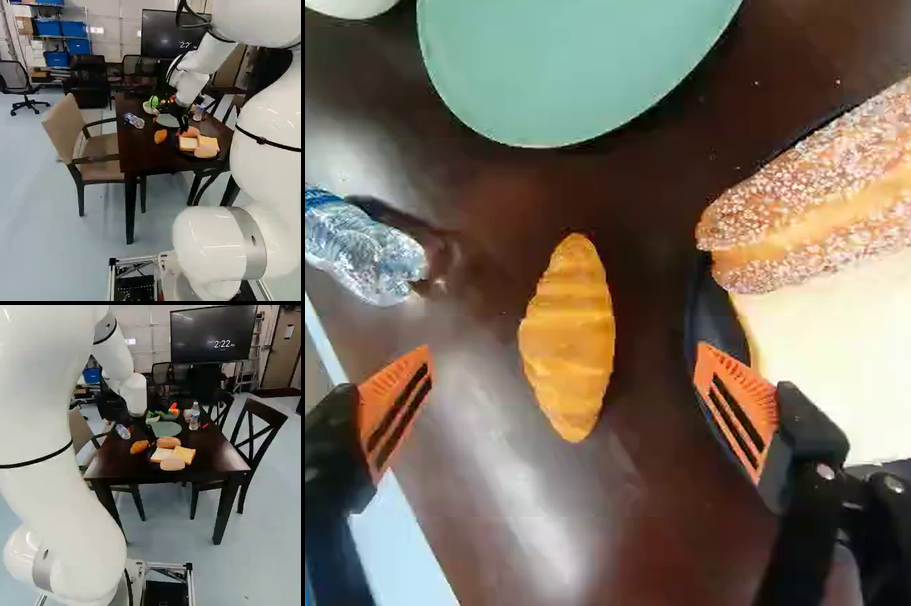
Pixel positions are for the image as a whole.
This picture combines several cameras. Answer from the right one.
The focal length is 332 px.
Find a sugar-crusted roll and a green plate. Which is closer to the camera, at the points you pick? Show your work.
Sugar-crusted roll: at (850, 188), depth ≈ 12.9 cm
Green plate: at (585, 37), depth ≈ 22.9 cm
Compare the depths: 12.9 < 22.9
Closer: sugar-crusted roll
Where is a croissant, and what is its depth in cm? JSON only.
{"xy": [569, 337], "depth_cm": 20.6}
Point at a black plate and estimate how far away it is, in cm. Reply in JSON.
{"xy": [703, 314], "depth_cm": 20.5}
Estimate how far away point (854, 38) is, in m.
0.178
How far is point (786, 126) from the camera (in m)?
0.194
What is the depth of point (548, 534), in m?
0.266
